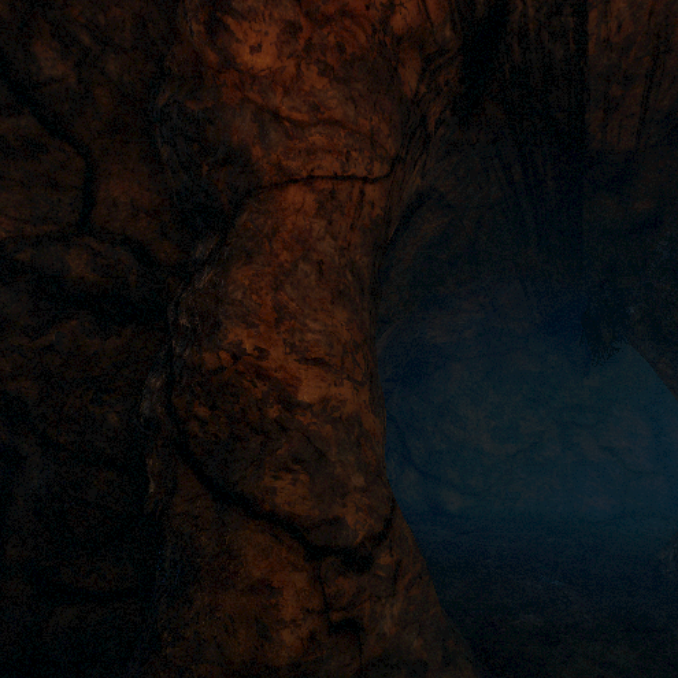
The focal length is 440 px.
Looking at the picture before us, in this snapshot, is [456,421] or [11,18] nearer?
[11,18]

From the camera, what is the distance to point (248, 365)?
260 cm

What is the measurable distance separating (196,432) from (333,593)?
50.2 inches

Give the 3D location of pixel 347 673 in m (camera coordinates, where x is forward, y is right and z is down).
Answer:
(2.24, 0.05, 1.81)

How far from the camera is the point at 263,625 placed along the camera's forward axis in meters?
2.19

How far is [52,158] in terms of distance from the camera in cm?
347

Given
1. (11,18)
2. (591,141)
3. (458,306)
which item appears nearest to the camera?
(11,18)

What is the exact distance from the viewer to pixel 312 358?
2.68 metres

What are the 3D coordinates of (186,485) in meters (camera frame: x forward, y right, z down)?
(2.79, -0.95, 0.94)

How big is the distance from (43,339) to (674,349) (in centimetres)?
769

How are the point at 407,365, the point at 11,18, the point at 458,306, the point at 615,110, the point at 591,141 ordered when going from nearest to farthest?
the point at 11,18 < the point at 615,110 < the point at 591,141 < the point at 458,306 < the point at 407,365

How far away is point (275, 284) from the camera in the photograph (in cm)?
272

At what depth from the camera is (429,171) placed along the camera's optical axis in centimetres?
456

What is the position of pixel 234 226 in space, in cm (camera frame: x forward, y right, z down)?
(309, -69, -75)

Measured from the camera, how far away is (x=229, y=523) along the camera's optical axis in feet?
8.10

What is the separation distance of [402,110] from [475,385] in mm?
9156

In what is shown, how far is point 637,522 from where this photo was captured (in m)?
9.38

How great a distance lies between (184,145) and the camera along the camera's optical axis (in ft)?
10.7

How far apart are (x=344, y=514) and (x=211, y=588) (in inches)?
32.5

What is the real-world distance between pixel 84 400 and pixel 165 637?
1.80 meters

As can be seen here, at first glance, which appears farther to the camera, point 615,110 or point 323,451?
point 615,110

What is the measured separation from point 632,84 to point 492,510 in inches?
372

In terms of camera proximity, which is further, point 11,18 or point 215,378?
point 11,18
